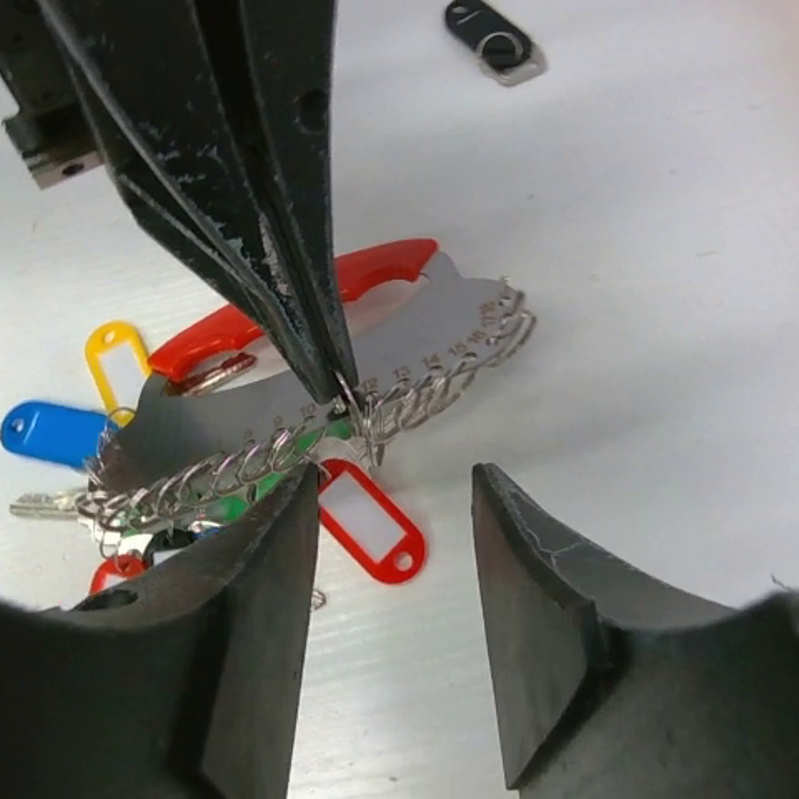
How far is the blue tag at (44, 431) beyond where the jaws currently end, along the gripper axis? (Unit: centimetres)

6.4 cm.

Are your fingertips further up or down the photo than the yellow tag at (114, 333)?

Down.

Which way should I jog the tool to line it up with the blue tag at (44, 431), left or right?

Left.

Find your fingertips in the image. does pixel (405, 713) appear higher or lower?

Lower.

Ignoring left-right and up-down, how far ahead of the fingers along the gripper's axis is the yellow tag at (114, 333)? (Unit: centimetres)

10.4 cm.

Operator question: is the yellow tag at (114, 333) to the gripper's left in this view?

Yes.

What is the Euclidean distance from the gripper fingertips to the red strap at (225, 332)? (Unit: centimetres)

11.8 cm.

